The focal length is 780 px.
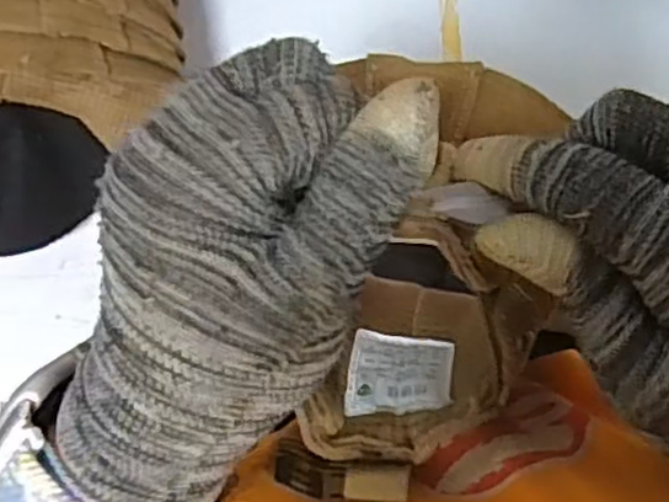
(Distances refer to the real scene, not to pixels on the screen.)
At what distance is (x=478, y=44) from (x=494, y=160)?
1.394 ft

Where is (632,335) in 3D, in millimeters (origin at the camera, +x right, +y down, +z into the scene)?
(79, 23, 194)

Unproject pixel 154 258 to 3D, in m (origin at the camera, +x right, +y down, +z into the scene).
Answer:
(-0.041, 0.002, 0.202)

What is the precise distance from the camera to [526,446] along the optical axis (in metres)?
0.258

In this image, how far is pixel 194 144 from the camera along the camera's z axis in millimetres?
203

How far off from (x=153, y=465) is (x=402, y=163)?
0.350 ft

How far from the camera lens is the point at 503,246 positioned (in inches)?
8.10

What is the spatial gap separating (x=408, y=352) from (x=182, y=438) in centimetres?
10.3

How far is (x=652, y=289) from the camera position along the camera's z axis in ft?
0.612

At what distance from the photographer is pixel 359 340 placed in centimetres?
30.3

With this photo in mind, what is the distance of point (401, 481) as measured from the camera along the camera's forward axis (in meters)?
0.250

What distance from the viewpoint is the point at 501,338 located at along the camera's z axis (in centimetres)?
23.5

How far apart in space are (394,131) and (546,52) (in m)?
0.461

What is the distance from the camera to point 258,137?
0.198 m

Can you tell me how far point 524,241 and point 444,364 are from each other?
0.321ft

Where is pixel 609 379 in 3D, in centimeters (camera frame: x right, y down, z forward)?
(7.4, 3.5, 20.0)

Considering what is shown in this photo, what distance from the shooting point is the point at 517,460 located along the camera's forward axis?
253 millimetres
